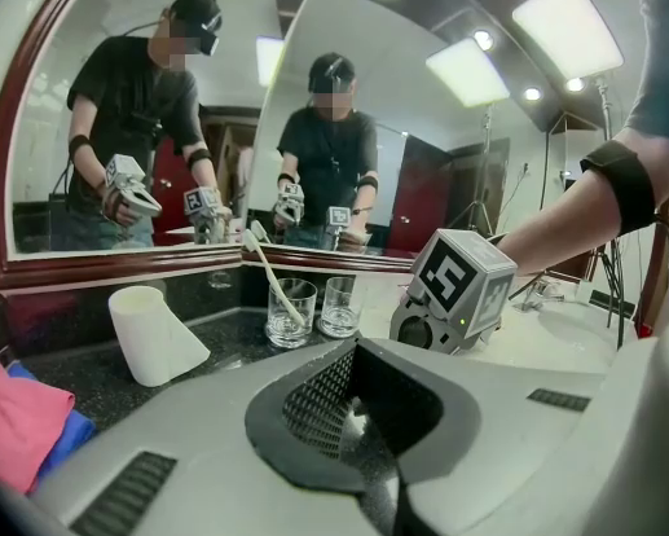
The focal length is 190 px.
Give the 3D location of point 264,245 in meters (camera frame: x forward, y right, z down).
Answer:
(0.362, -0.133, -0.041)

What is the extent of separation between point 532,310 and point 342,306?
2.667ft

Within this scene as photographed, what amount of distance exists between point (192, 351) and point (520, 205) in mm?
1955

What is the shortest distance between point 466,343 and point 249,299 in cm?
37.2

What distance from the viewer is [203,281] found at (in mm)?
308

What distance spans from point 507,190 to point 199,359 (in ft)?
6.687

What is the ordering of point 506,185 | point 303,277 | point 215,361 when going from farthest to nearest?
point 506,185
point 303,277
point 215,361

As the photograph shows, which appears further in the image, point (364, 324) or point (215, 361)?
point (364, 324)

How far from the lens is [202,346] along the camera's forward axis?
0.225 m

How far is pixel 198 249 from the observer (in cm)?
28.6

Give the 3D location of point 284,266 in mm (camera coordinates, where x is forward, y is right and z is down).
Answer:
(376, -97, -3)

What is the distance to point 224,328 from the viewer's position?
32.2cm

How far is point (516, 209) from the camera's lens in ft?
3.693

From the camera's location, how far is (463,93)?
2.227 feet

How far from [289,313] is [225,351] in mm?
113

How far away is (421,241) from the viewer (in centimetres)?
199.9

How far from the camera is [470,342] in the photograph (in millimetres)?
163

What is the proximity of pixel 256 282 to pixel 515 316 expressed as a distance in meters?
0.786

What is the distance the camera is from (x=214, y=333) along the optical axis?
0.302 metres

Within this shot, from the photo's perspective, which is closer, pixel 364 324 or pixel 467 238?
pixel 467 238

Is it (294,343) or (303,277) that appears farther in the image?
(303,277)

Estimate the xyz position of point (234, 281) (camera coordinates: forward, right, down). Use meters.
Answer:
(0.358, -0.189, 0.029)

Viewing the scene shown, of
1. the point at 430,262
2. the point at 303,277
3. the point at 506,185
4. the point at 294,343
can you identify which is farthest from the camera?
the point at 506,185
